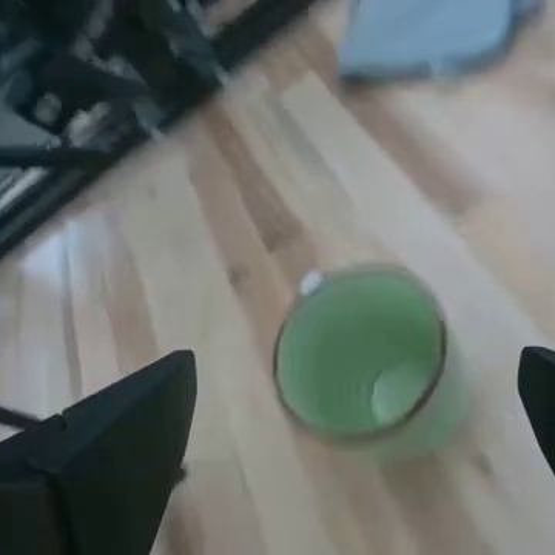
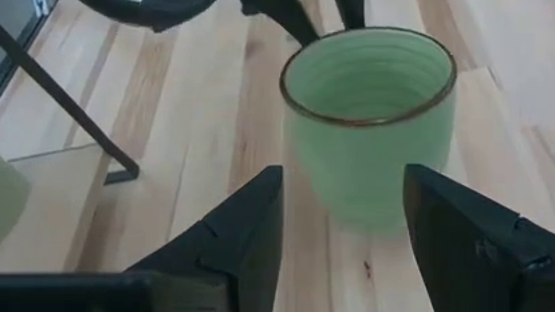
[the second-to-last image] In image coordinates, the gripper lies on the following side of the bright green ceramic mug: left.
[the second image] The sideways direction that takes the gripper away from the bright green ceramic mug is left.
